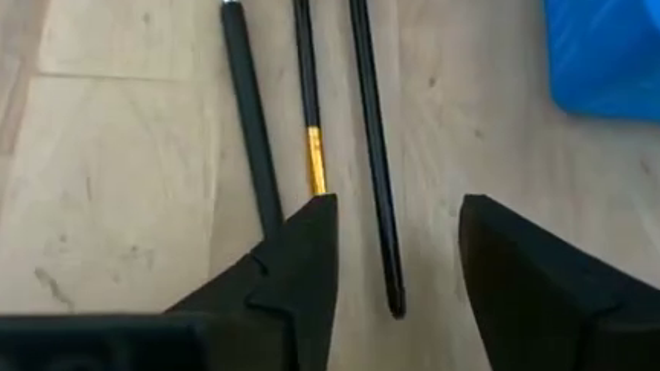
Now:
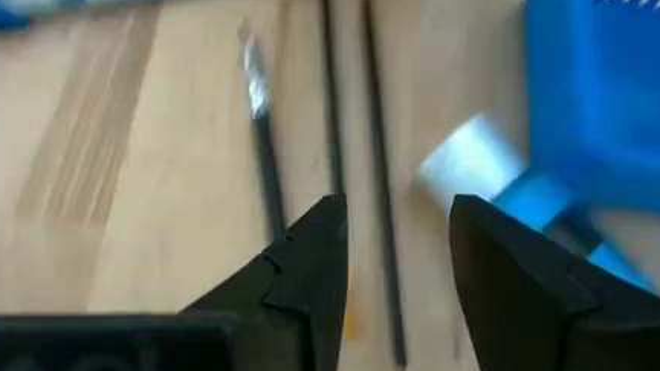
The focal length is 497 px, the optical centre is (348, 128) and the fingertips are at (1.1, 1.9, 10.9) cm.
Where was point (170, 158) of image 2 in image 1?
[96, 66]
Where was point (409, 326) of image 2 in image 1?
[402, 259]
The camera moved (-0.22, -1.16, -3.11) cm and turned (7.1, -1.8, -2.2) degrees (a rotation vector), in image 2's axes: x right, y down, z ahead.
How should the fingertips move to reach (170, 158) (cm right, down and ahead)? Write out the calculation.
Same point in image 1: (96, 66)
Lens distortion: small
Corrected for the turn = (96, 66) rotated by (-7.1, 1.8, 2.2) degrees = (119, 119)
Shift in x = 119 − 170 = -51 px
Pixels from centre = 119 − 348 = -229 px
Depth = (focal length × move right − pixels from centre × move ahead) / shift = (497 × (-0.22) − (-229) × (-3.11)) / (-51) = (-109.34 − 712.19) / (-51) = -821.53 / (-51) = 16.1 cm
Right of the camera = (x − centre x) × depth / focal length = (170 − 348) × 16.1 / 497 = -5.8 cm
Down from the camera = (y − centre y) × depth / focal length = (158 − 128) × 16.1 / 497 = 1.0 cm
From the fingertips = (right, down, depth) − fingertips = (-5.8, 1.0, 16.1) − (1.1, 1.9, 10.9) = (-6.9, -0.9, 5.2) cm
If I closed now, would that point be between the fingertips? no
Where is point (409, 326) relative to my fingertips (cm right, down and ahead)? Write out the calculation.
Same point in image 1: (402, 259)
Lens distortion: small
Corrected for the turn = (402, 259) rotated by (-7.1, 1.8, 2.2) degrees = (414, 331)
Shift in x = 414 − 409 = 5 px, too small to triangulate
Depth ≈ 14.3 cm
Right of the camera = (x − centre x) × depth / focal length = (409 − 348) × 14.3 / 497 = 1.8 cm
Down from the camera = (y − centre y) × depth / focal length = (326 − 128) × 14.3 / 497 = 5.7 cm
From the fingertips = (right, down, depth) − fingertips = (1.8, 5.7, 14.3) − (1.1, 1.9, 10.9) = (0.7, 3.8, 3.4) cm
If I closed now, would that point be between the fingertips? no
